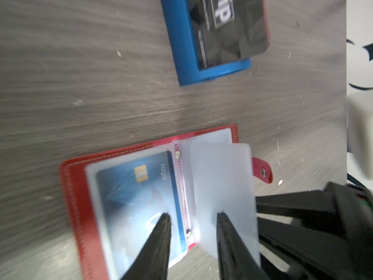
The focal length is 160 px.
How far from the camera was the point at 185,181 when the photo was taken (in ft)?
0.470

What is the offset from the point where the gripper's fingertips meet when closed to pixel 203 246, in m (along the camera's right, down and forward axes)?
(0.013, 0.038, 0.041)

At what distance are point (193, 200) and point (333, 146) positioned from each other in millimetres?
446

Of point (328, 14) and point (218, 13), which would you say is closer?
point (218, 13)

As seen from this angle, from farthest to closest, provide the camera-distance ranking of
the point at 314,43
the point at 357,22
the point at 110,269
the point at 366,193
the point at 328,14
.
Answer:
the point at 357,22 → the point at 328,14 → the point at 314,43 → the point at 110,269 → the point at 366,193

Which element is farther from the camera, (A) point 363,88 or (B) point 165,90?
(A) point 363,88

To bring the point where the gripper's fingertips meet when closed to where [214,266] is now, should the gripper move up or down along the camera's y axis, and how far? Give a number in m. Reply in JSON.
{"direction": "down", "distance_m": 0.083}

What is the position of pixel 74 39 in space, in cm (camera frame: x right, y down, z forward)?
(-7.0, -5.9, 9.8)

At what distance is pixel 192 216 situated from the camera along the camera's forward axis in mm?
146

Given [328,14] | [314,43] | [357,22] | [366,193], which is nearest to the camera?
[366,193]

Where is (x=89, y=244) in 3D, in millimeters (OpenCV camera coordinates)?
(-66, 66, 109)

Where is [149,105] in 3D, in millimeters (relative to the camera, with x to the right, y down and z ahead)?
(-30, -26, 126)

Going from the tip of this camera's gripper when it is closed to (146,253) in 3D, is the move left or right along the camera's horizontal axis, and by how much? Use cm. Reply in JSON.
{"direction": "left", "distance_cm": 1.8}

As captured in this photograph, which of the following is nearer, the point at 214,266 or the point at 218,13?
the point at 218,13

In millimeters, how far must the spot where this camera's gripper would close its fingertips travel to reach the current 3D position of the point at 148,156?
57

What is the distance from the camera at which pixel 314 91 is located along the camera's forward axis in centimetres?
30.4

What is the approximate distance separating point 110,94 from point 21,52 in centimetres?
4.6

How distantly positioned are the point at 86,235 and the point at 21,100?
8.6 centimetres

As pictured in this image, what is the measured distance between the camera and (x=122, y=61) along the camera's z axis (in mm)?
113

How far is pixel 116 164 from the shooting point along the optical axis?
11.5 cm

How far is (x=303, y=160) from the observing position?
0.290 meters

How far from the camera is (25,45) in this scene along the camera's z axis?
87 mm

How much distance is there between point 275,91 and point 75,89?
242mm

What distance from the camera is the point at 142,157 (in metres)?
0.124

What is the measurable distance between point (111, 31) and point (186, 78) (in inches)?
2.40

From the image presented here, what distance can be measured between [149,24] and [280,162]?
24.4 centimetres

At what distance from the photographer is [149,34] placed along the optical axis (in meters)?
0.122
